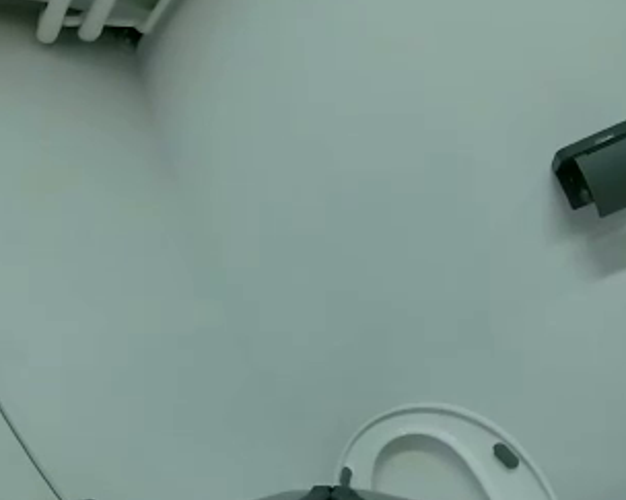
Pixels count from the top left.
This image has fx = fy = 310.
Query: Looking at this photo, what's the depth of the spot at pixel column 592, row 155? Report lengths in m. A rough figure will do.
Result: 0.43
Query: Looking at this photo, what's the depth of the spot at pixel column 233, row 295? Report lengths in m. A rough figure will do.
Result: 1.07
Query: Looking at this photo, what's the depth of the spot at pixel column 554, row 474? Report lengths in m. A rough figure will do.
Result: 0.47
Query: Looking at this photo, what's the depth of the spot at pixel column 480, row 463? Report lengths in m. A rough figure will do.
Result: 0.32
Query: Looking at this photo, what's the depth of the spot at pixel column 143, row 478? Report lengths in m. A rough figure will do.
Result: 0.62
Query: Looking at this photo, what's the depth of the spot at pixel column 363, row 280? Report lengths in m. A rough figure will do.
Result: 0.79
